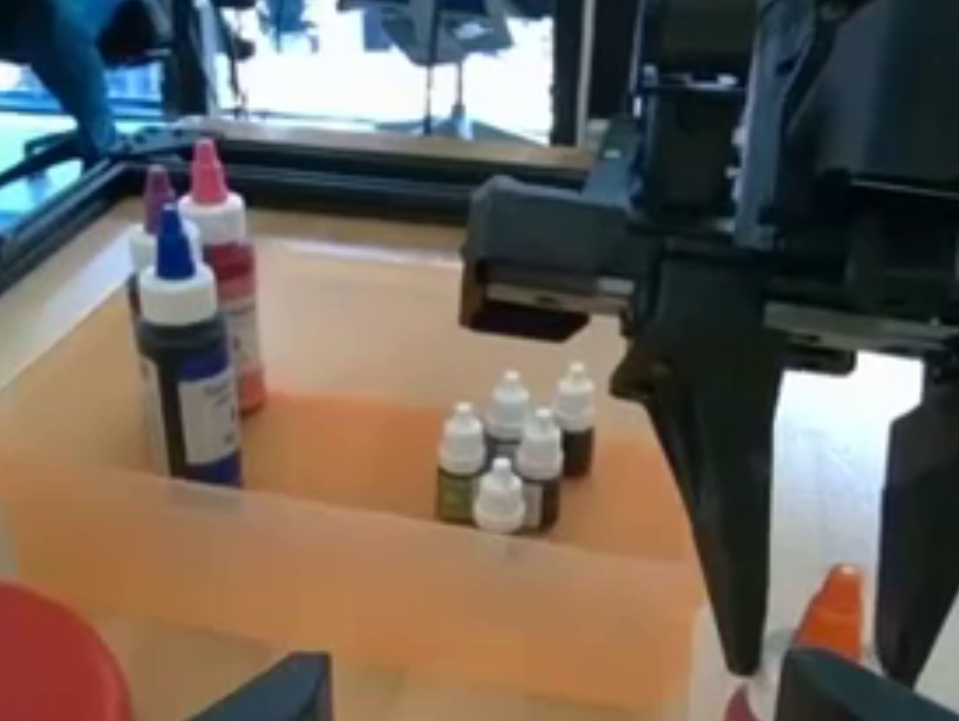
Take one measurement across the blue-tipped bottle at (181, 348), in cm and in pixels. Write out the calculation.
Real size ≈ 3.2 cm
Endpoints: (142, 353), (229, 343)
Size in the image = √((229 - 142)² + (353 - 343)²) = 88 px
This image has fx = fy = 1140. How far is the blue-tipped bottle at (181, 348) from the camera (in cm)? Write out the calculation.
Distance from the camera = focal length × real size / size in the image = 1140 × 3.2 / 88 = 41.5 cm
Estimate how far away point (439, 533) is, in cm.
33.3
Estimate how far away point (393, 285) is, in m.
0.51
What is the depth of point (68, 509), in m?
0.37
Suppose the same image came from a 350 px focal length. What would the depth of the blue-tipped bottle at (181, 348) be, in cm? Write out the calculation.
Distance from the camera = focal length × real size / size in the image = 350 × 3.2 / 88 = 12.7 cm
